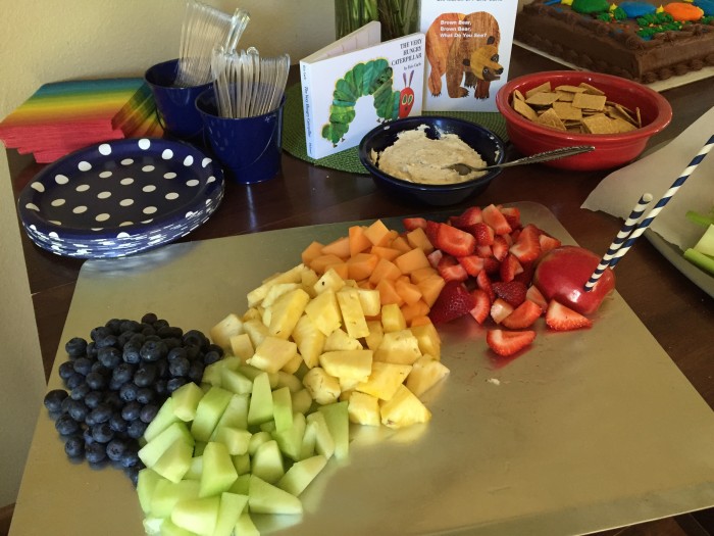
Depth of the red bowl at x=602, y=142 from the viewer? Use a full sentence. The red bowl at x=602, y=142 lies at roughly 1129 millimeters from the camera.
depth of the blue ceramic bowl at x=432, y=131
Use a full sentence. The blue ceramic bowl at x=432, y=131 lies at roughly 1198 millimeters from the camera.
For this image, determine the depth of the navy blue plate with gold polka dot at x=120, y=197. Use a full sentence. From the look of it, the navy blue plate with gold polka dot at x=120, y=197 is 1122 millimeters from the camera.
Is the blueberry pile less than 700 millimeters away from where the picture was taken? Reply YES or NO. NO.
Is the serving spoon in bowl at x=525, y=159 farther from the camera than the point at x=295, y=21, or is it the other way around? Use a full sentence. Of the pair the serving spoon in bowl at x=525, y=159 and the point at x=295, y=21, the one farther out is the point at x=295, y=21.
